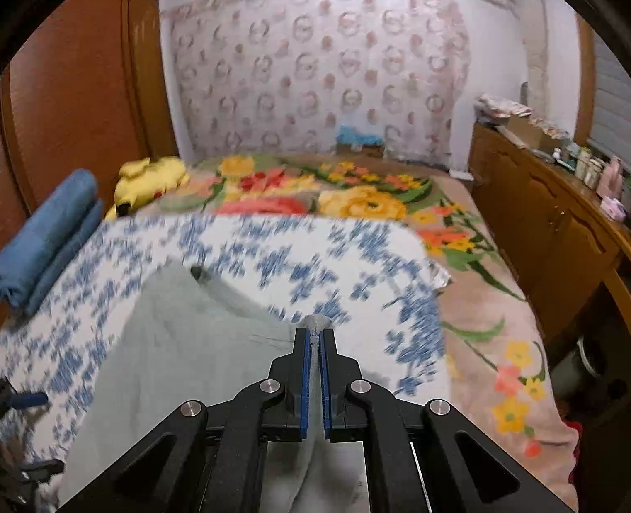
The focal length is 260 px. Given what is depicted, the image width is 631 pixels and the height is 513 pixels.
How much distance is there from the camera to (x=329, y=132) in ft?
5.78

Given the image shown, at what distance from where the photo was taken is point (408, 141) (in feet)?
5.51

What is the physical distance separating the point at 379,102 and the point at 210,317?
1.88 metres

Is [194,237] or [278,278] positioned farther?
[194,237]

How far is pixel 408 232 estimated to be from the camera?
0.30m

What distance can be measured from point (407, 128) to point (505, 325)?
1.61 metres

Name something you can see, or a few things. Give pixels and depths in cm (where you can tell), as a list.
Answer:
- ring-patterned curtain (315, 79)
- yellow plush toy (149, 181): 86.2 cm
- wooden sideboard (543, 221)
- flowered blanket (357, 200): 88.2 cm

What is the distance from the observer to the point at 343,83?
1515mm

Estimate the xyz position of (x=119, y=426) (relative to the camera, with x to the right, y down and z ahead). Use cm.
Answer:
(-12.6, 10.5, 10.0)

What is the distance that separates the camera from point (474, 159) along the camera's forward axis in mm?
1584

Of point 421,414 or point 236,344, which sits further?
point 236,344

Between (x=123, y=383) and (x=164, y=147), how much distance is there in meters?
2.15

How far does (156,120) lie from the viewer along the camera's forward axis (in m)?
1.52

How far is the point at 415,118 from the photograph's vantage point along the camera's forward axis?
1568 millimetres

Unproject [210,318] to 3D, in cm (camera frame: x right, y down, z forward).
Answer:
(-7.0, 4.0, 15.9)

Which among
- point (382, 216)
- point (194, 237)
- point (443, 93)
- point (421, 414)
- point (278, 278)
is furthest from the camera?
point (443, 93)

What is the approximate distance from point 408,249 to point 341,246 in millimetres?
74

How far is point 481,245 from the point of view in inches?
27.05
